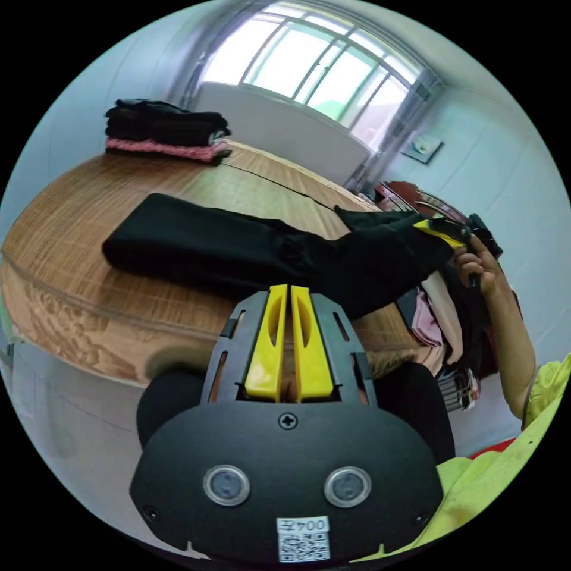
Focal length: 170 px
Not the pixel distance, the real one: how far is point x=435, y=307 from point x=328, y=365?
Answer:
656 millimeters
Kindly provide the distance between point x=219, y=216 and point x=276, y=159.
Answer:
1165 millimeters
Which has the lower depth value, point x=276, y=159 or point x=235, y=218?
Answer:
Point x=235, y=218
